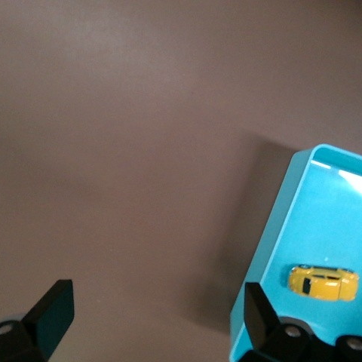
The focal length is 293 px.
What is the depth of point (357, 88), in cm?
43.8
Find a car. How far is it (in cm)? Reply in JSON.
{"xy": [323, 281], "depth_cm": 44.0}
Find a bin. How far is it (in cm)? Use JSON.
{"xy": [277, 234], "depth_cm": 38.2}
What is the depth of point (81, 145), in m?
0.48
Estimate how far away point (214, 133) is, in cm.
46.0
